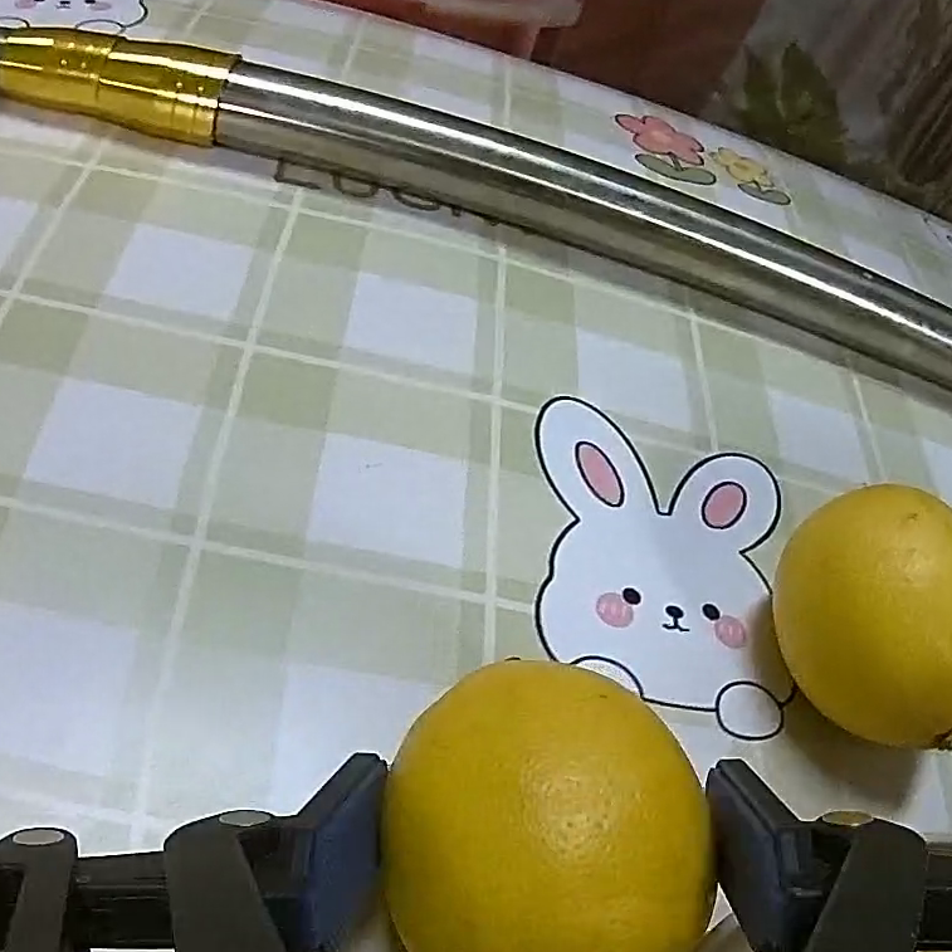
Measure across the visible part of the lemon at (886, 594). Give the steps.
Actual size ≈ 5.8 cm
Edges: (886, 484), (886, 743)
Size in pixels = 743 - 484 = 259 px
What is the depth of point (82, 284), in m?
0.210
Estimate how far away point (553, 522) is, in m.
0.224
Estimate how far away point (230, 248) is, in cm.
23.7
